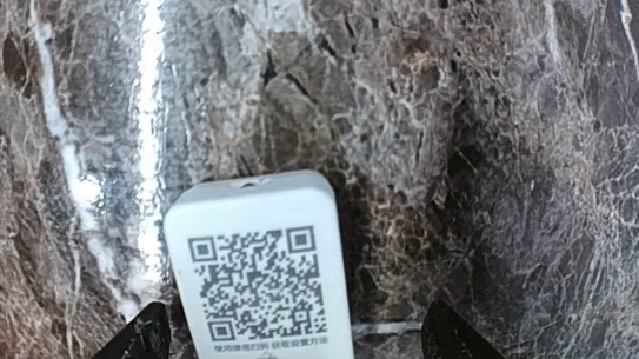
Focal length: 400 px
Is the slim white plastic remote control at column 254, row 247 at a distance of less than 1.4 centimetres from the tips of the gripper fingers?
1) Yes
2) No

2

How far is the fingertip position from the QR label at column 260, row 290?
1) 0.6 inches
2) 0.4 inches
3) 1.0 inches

3

